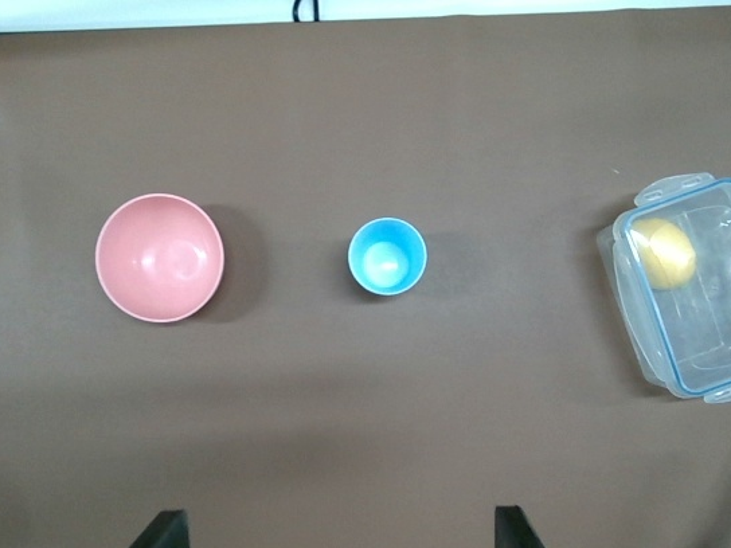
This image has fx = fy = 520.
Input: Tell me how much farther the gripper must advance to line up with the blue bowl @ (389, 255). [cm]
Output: 43.6 centimeters
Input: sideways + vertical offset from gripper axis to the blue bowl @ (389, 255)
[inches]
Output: Right 1.1 inches / up 3.4 inches
